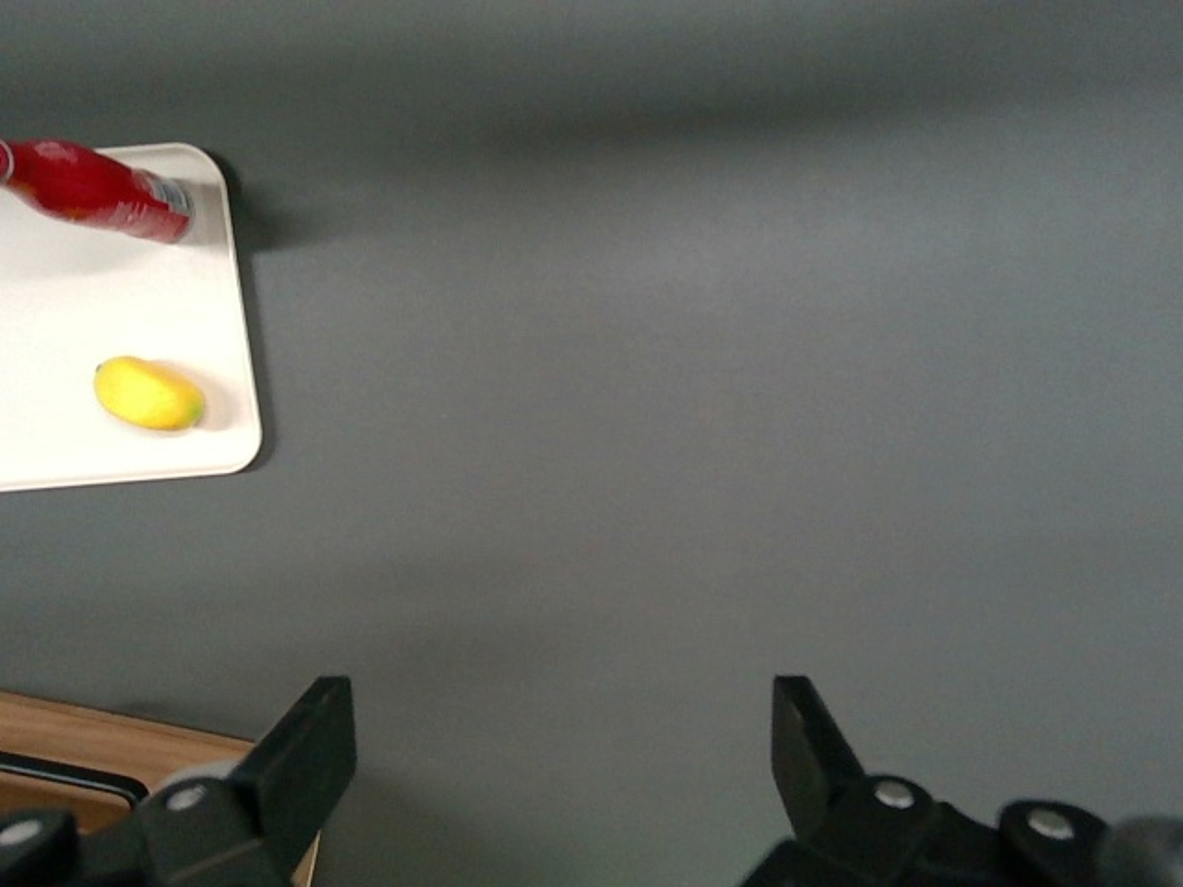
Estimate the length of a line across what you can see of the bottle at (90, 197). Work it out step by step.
Actual size ≈ 4.7 cm
Opposite edges: (82, 224), (104, 155)
Apparent size = √((104 - 82)² + (224 - 155)²) = 72 px
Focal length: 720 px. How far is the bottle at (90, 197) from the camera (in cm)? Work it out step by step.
Distance = focal length · actual size / apparent size = 720 · 4.7 / 72 = 47.0 cm
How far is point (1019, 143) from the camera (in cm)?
58.4
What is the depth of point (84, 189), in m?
0.448
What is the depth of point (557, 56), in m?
0.564
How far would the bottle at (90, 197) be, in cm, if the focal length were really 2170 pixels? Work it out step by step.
Distance = focal length · actual size / apparent size = 2170 · 4.7 / 72 = 141.7 cm
